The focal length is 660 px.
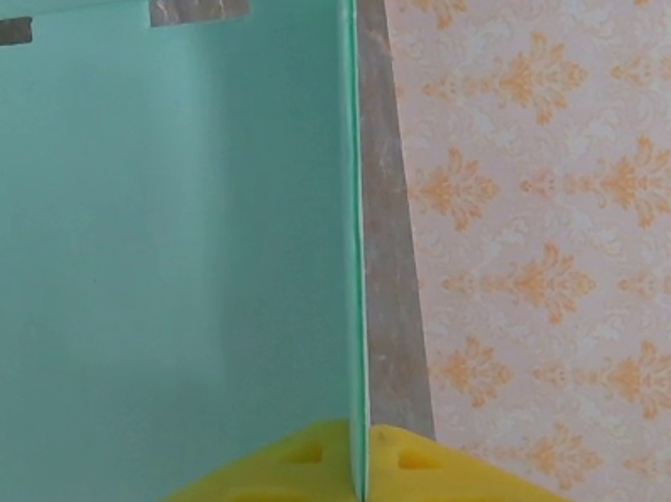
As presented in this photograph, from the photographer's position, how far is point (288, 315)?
104 mm

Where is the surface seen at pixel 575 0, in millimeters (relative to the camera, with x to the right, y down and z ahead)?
(151, -157, 397)

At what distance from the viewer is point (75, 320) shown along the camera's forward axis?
4.71 inches

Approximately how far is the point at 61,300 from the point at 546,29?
374 mm

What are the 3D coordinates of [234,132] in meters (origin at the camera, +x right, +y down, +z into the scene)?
(-0.016, -0.019, 0.105)

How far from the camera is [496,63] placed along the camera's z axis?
1.403ft

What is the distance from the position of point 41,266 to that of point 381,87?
1.098 ft

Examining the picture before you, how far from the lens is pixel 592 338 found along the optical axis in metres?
0.466

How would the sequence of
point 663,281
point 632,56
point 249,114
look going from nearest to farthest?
point 249,114, point 632,56, point 663,281

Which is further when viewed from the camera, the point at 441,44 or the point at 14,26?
the point at 441,44

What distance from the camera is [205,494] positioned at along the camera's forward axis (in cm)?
7.3

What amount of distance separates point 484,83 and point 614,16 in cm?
9.1

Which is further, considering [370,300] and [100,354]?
[370,300]

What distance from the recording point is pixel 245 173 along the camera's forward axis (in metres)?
0.105

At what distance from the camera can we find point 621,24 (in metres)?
0.392

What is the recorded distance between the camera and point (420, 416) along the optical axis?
0.501 metres

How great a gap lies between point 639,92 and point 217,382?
1.245ft

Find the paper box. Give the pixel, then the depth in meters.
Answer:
(110, 232), 0.115 meters
